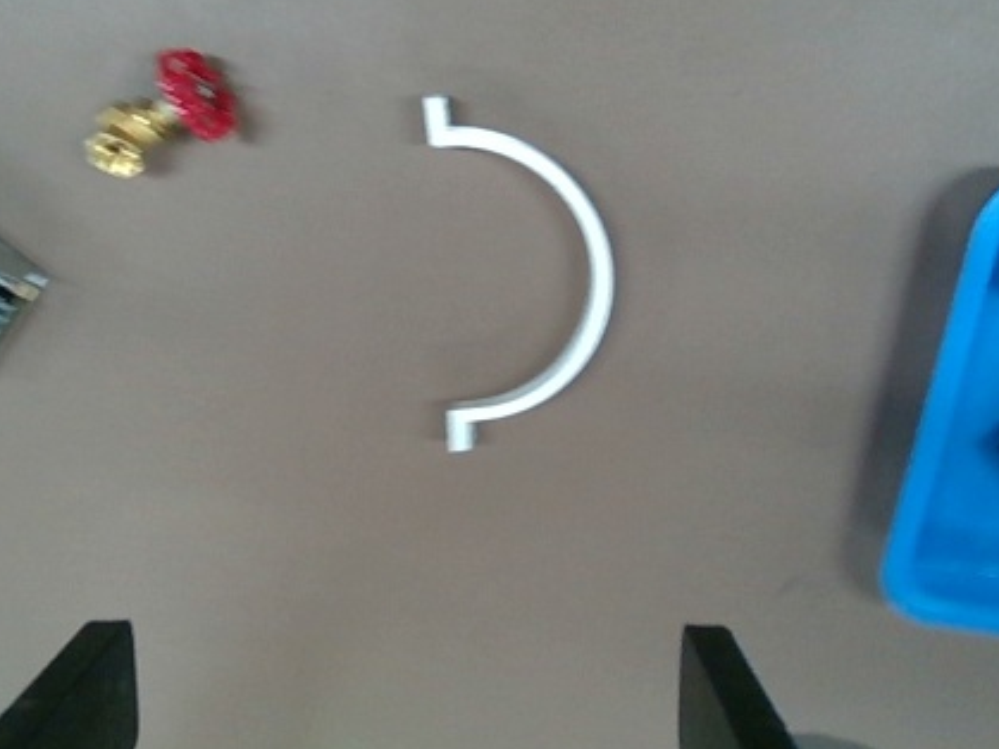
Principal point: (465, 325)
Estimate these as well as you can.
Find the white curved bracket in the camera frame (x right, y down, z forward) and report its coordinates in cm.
(-1.1, -10.0, 48.4)
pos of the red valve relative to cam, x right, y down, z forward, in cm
(-14.0, -12.3, 46.6)
